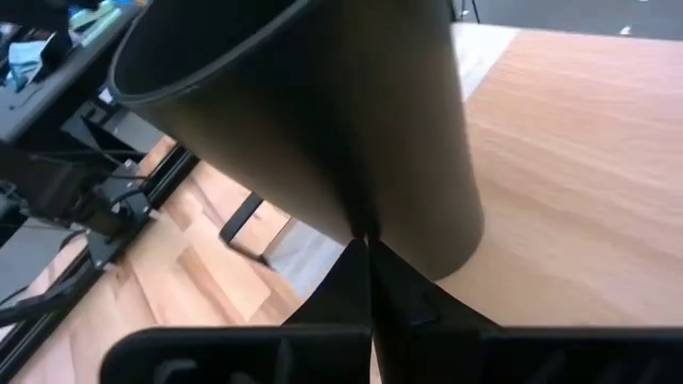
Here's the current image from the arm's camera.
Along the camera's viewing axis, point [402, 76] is 7 cm out.
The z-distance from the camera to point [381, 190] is 9 cm.
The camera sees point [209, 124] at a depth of 7 cm.
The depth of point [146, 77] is 9 cm.
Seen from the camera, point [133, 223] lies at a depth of 55 cm.
